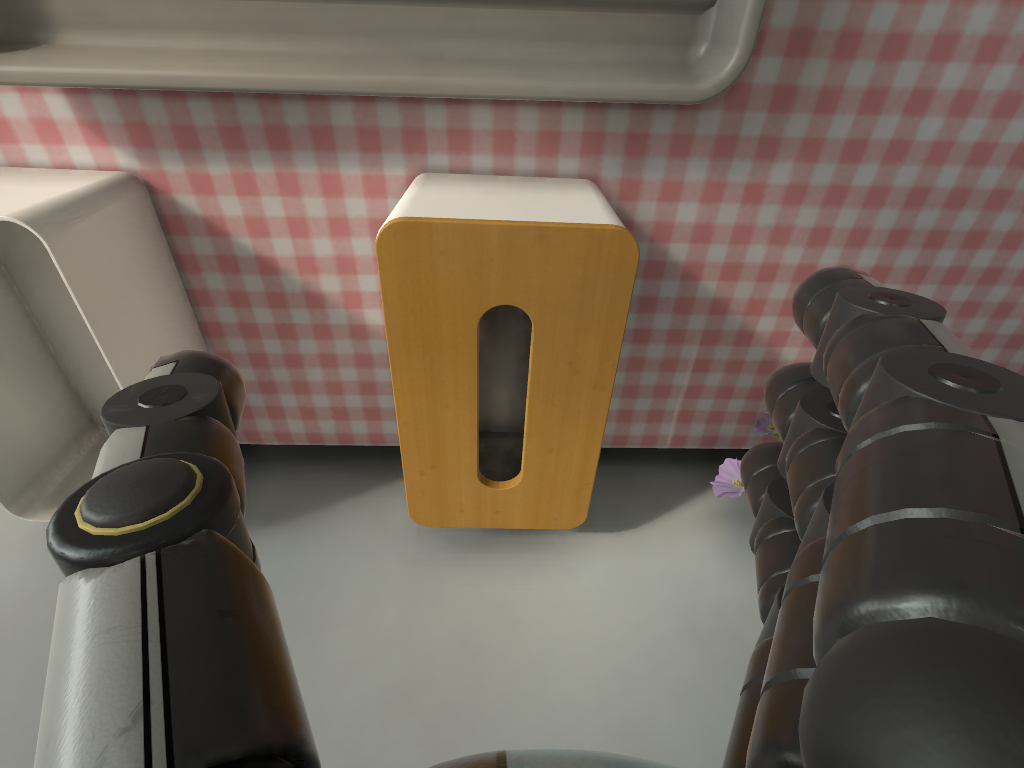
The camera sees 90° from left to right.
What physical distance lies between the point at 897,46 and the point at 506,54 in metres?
0.213

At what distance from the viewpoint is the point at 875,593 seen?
0.166 feet

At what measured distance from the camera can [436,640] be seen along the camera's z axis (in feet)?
1.116

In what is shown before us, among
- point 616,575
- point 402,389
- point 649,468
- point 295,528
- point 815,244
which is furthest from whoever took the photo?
point 649,468

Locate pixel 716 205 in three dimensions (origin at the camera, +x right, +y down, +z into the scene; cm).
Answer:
(13.2, -11.5, 33.0)

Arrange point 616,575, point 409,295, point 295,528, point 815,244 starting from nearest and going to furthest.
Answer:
point 409,295
point 815,244
point 616,575
point 295,528

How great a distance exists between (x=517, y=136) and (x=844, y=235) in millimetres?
228

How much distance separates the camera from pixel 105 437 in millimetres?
427

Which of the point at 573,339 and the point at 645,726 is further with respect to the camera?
the point at 645,726

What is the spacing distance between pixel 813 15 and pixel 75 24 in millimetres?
386

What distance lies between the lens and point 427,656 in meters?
0.332

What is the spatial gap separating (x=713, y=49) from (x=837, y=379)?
242 millimetres

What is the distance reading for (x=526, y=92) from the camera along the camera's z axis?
0.263 m

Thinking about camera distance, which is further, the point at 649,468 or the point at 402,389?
the point at 649,468

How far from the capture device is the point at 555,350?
0.911ft

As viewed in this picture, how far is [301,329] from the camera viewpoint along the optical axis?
1.249ft

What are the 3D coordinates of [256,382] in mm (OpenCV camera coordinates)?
(-204, -1, 410)

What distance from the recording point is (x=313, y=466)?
18.19 inches

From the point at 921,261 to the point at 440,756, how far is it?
1.454 feet

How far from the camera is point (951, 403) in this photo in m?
0.076

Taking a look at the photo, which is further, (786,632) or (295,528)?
(295,528)

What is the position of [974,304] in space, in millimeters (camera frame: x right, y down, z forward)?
(340, -58, 376)

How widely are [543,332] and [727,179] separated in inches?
6.41
